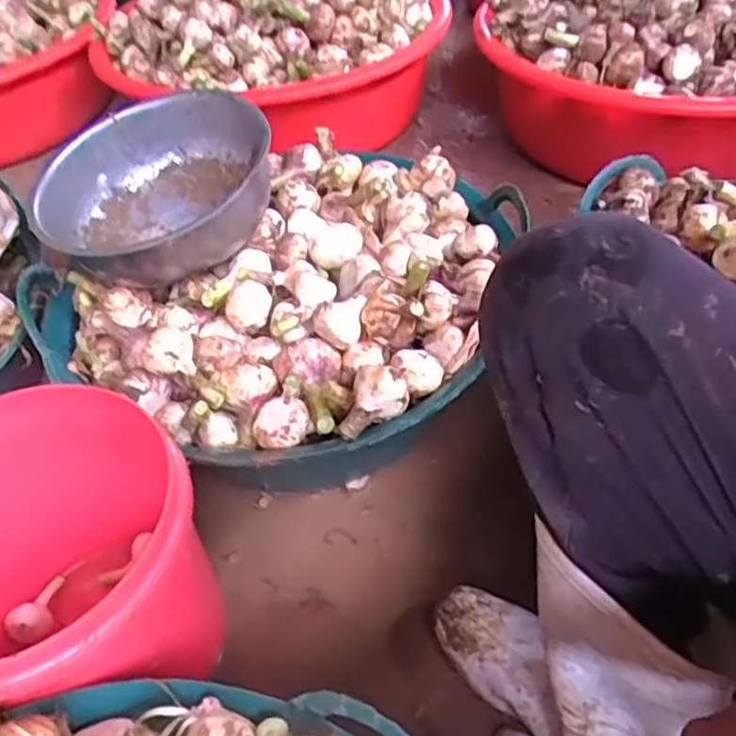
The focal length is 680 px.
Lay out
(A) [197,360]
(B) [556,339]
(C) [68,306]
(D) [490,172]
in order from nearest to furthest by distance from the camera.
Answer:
(B) [556,339]
(A) [197,360]
(C) [68,306]
(D) [490,172]

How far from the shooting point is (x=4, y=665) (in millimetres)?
433

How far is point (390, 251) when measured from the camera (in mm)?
766

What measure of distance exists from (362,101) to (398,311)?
0.580 m

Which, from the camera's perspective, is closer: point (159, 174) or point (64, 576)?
point (64, 576)

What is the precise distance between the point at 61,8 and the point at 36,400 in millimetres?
1073

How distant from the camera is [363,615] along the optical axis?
2.278 feet

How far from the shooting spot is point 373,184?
2.738ft

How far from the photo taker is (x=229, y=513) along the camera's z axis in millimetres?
772

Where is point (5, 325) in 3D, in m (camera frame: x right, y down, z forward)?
(-0.403, -0.048, 0.760)

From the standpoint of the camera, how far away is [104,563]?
72.2 cm

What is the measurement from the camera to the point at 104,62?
1.174m

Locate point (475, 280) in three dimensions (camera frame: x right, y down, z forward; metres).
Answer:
(0.115, -0.094, 0.729)

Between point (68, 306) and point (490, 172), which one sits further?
point (490, 172)

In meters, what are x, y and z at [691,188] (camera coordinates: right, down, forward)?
(0.347, -0.193, 0.734)

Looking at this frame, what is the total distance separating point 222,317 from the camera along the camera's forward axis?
730 mm

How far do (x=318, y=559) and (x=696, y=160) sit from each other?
32.62 inches

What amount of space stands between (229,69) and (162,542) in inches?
33.15

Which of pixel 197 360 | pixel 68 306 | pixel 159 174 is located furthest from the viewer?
pixel 159 174

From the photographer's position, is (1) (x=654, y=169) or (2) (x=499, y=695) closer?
(2) (x=499, y=695)

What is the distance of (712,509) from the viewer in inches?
13.35

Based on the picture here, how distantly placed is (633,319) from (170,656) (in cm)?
44.9

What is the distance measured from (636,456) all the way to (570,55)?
34.24 inches
